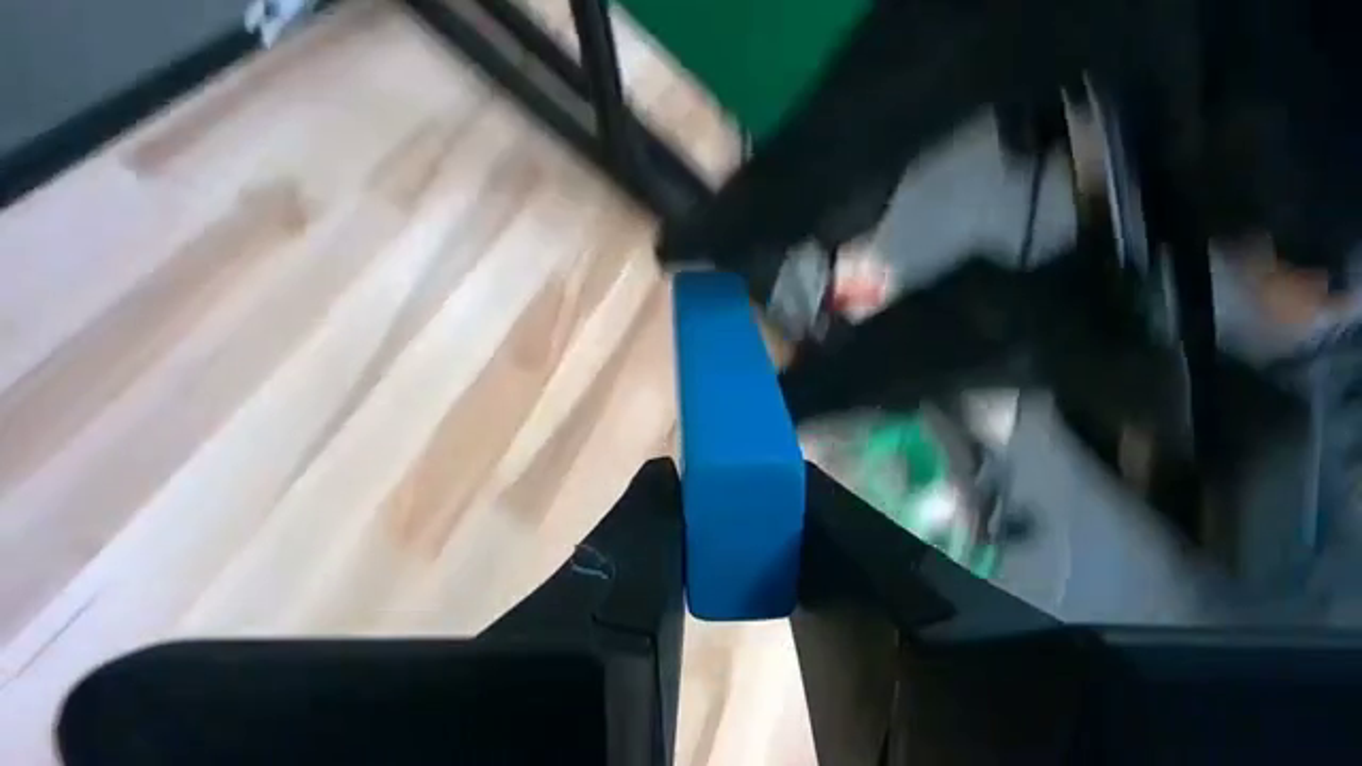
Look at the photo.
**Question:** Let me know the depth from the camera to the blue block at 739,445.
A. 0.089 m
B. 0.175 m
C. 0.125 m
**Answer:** A.

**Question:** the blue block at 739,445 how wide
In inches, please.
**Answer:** 0.6 in

